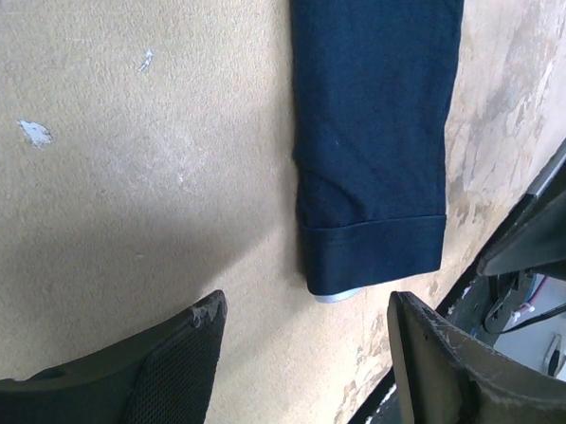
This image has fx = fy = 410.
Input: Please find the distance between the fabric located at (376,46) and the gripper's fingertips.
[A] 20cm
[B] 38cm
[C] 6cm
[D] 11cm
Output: D
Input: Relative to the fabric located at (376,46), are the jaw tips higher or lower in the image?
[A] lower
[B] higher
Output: A
